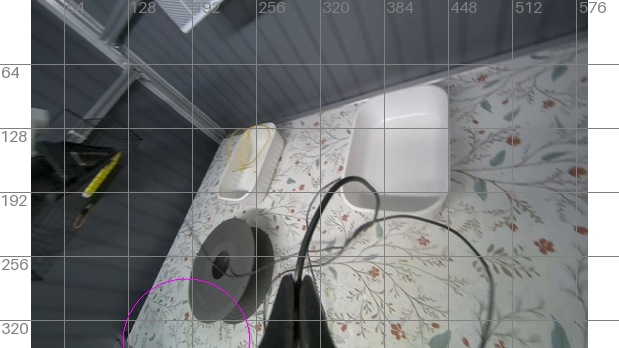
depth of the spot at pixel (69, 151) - 13 inches
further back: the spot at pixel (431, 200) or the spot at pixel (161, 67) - The spot at pixel (161, 67)
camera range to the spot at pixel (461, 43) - 17 inches
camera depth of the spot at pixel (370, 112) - 18 inches
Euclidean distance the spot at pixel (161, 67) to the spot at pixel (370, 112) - 28 inches
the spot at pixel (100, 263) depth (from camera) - 23 inches
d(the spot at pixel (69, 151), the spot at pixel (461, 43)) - 30 inches
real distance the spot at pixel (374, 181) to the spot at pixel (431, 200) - 4 inches
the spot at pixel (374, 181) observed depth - 17 inches
